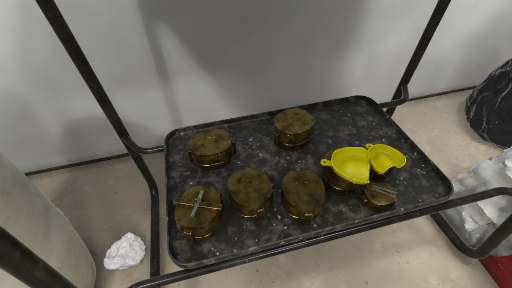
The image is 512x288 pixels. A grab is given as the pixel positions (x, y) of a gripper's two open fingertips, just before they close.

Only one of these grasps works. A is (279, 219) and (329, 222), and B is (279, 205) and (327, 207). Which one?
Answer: B

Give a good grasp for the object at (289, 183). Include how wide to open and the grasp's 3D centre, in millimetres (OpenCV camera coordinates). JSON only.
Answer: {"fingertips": [[279, 199], [326, 206]], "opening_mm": 90, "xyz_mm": [89, 112, 538]}

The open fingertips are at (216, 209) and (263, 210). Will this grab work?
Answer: No

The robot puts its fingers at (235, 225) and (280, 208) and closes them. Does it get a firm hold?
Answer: No

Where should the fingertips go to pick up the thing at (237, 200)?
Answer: [[227, 198], [273, 194]]

